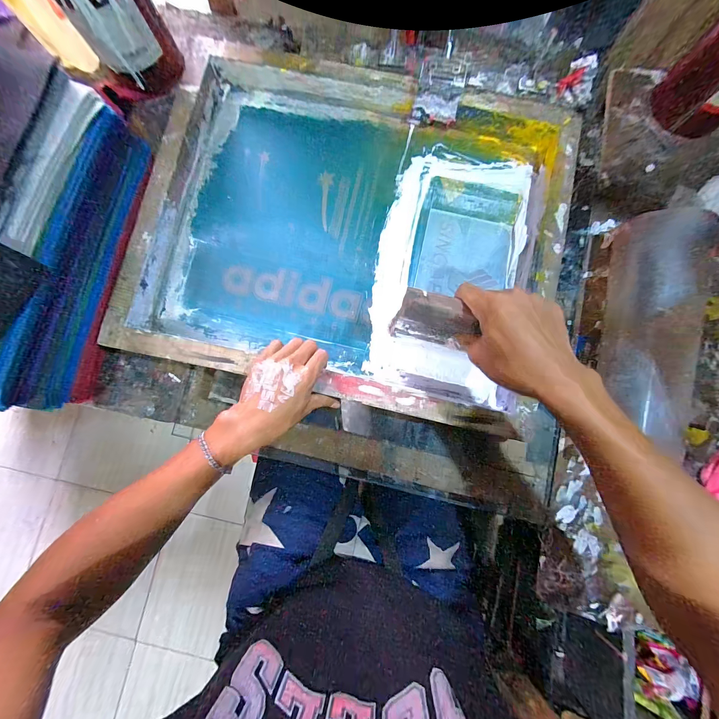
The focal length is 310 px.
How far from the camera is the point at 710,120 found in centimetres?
40.6

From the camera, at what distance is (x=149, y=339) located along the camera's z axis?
0.399 m

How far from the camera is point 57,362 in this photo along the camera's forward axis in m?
0.376

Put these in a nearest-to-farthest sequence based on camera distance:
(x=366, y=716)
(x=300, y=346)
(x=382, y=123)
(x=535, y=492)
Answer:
(x=366, y=716)
(x=300, y=346)
(x=535, y=492)
(x=382, y=123)

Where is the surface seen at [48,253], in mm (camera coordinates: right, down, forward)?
(-338, -116, 334)

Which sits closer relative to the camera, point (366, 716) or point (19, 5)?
point (366, 716)

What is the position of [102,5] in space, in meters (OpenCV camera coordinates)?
(-0.303, -0.417, 0.362)

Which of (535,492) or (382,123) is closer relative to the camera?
(535,492)

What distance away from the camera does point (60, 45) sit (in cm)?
43.3

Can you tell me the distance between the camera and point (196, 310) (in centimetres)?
44.2

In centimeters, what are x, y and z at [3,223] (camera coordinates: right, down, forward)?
(-35.1, -13.4, 30.3)

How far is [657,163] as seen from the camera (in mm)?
430

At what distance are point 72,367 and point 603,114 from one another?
0.815 metres

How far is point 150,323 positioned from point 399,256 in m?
0.363

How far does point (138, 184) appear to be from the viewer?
40.2cm

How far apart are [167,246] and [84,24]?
0.883 ft

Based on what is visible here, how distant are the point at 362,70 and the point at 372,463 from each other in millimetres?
540

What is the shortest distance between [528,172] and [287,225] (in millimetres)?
358

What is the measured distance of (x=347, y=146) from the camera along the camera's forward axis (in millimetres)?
460

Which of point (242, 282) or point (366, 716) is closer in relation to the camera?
point (366, 716)

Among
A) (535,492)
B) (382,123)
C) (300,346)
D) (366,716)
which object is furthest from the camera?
(382,123)

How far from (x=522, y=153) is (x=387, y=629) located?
2.169 ft

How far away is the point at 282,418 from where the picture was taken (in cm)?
33.1
